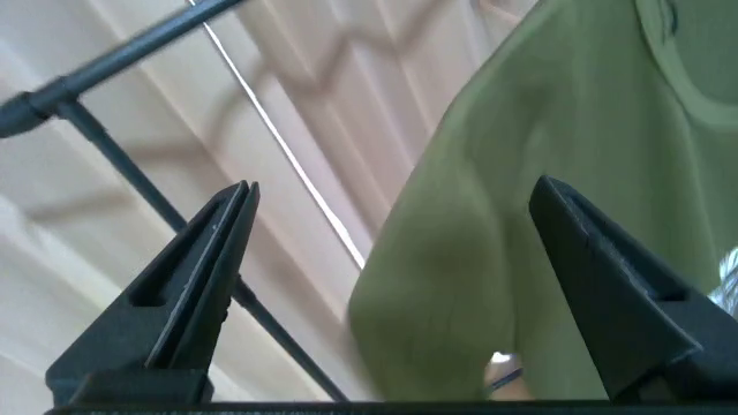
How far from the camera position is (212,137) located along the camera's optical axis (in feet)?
2.066

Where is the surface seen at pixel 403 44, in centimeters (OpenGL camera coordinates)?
(6.8, 27.7, -64.0)

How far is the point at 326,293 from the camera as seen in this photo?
882mm

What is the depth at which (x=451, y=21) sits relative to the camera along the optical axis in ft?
2.066

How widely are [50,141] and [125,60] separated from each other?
23.5 centimetres

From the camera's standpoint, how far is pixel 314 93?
659mm

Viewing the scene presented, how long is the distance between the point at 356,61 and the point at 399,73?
0.276ft

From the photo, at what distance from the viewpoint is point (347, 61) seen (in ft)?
2.082

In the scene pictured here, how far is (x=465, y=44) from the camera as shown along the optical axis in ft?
2.155

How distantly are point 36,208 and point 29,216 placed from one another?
20mm

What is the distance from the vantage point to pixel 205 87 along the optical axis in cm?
57.3

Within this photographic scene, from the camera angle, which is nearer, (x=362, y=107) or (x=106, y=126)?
(x=106, y=126)

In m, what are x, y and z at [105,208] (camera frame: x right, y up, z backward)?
(-0.440, -0.004, -0.635)

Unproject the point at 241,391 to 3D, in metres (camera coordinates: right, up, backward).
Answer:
(-0.308, -0.472, -0.943)

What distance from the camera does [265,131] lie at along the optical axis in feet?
2.067

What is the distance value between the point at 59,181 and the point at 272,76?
0.380 m

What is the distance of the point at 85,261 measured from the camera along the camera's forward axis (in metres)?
0.659

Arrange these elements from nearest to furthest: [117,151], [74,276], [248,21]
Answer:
1. [117,151]
2. [248,21]
3. [74,276]

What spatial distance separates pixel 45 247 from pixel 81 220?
8.3 cm

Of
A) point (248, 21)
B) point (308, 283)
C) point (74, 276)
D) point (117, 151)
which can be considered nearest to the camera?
point (117, 151)

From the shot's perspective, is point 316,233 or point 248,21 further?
point 316,233

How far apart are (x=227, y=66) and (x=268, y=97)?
0.072 metres

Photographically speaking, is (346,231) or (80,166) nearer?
(80,166)
